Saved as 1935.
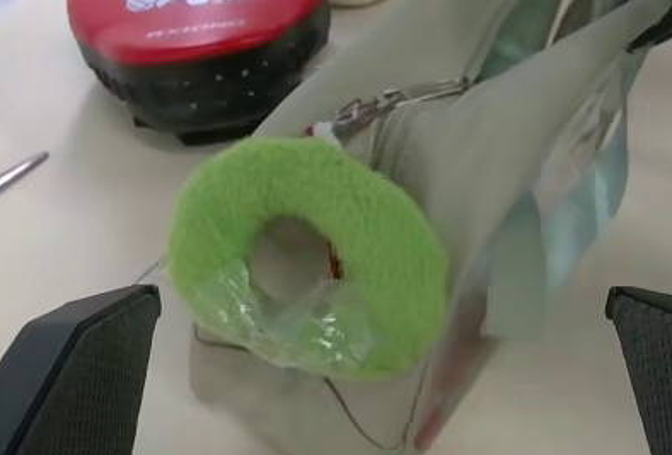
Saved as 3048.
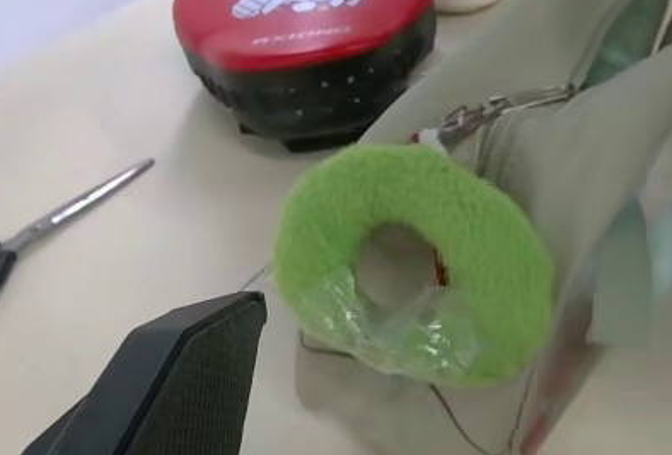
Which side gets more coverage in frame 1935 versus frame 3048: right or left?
Right

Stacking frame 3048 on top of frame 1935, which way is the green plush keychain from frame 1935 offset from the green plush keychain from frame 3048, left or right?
Left

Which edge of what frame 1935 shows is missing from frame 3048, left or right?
Right

